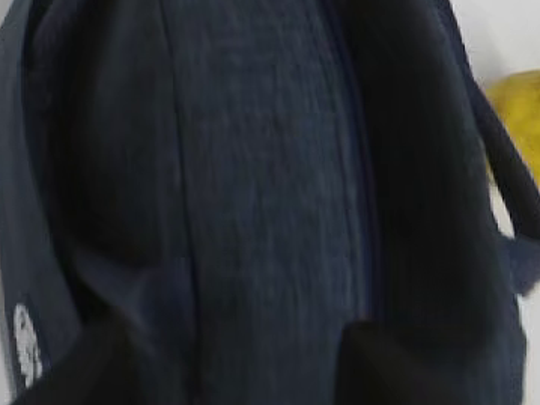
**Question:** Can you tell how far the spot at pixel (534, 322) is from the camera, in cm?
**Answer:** 44.8 cm

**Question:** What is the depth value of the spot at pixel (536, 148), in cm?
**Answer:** 40.4 cm

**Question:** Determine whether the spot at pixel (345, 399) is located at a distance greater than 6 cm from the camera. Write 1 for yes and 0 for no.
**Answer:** 1

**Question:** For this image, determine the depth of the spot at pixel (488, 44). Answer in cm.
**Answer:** 49.7 cm

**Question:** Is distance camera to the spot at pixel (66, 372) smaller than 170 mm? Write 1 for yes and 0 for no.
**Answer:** 1

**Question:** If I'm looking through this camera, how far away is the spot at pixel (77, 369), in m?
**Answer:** 0.096 m

